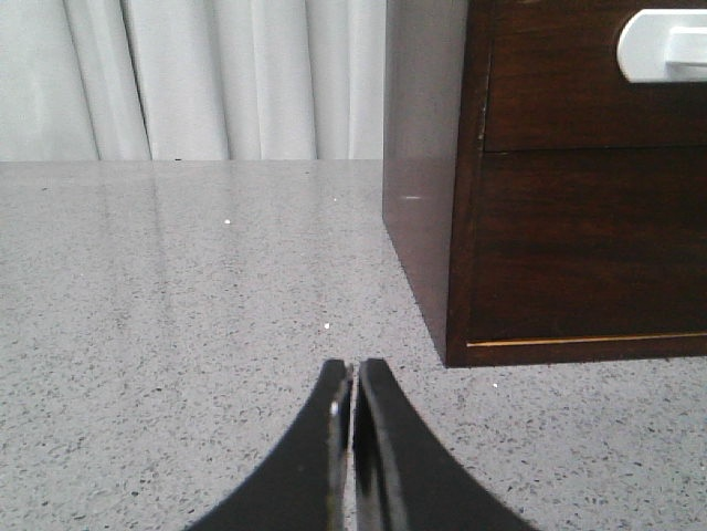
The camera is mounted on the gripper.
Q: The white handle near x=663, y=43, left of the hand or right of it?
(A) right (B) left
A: A
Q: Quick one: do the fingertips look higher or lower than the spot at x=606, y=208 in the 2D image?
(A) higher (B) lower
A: B
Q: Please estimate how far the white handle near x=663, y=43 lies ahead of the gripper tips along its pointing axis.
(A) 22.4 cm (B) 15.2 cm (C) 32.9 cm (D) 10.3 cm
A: B
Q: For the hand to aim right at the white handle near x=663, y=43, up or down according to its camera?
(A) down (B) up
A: B
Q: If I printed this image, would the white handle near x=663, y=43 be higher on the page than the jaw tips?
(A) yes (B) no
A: A
